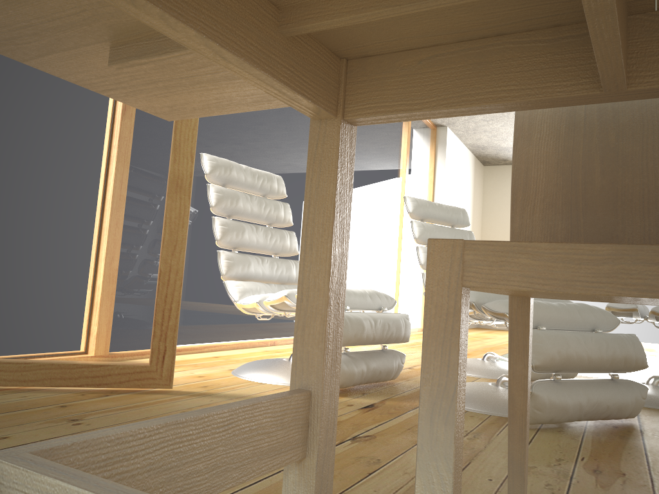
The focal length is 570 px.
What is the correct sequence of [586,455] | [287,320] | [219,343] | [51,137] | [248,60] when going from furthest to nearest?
[287,320] → [219,343] → [51,137] → [586,455] → [248,60]

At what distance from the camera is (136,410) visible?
1625 mm

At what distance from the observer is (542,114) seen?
38.1 inches

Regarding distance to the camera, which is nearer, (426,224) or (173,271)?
(173,271)

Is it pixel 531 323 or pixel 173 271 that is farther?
pixel 173 271

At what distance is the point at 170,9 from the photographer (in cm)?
55

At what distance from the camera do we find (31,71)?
186cm

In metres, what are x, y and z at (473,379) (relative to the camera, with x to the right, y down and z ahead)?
(0.70, 0.73, 2.76)

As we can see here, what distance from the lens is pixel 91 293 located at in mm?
1859

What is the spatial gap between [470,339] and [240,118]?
3.52 metres

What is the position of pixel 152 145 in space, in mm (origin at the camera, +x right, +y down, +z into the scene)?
(-608, -289, 1957)

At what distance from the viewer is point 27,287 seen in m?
1.80

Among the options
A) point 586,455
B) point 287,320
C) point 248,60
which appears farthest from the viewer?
point 287,320

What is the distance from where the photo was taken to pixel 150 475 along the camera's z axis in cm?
55

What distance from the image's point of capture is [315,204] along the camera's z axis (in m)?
0.84

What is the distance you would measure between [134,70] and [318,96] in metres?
0.36

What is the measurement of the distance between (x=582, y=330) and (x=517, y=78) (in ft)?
4.98

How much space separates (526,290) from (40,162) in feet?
5.66

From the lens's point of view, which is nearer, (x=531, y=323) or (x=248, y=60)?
(x=248, y=60)

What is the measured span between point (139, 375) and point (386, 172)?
3961mm

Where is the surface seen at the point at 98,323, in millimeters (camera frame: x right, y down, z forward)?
(-754, 304, 1859)

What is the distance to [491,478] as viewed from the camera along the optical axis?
1221 millimetres

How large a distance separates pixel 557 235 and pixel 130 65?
2.37 feet
